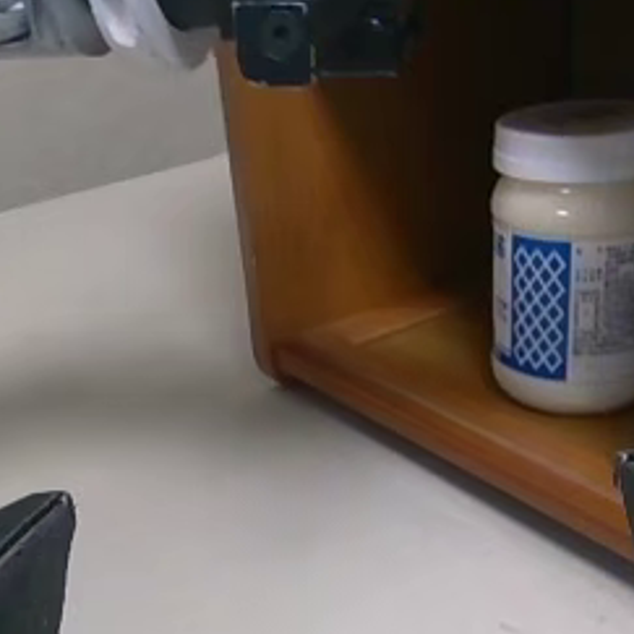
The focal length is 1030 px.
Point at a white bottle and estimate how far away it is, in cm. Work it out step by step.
Location: (585, 254)
Edge pixels: (573, 414), (585, 101)
Apparent size = √((585 − 573)² + (414 − 101)²) = 313 px
Actual size ≈ 9.2 cm
Depth = focal length × actual size ÷ apparent size = 1030 × 9.2 ÷ 313 = 30.3 cm
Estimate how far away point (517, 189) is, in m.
0.294
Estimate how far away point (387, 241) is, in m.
0.392
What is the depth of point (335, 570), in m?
0.283
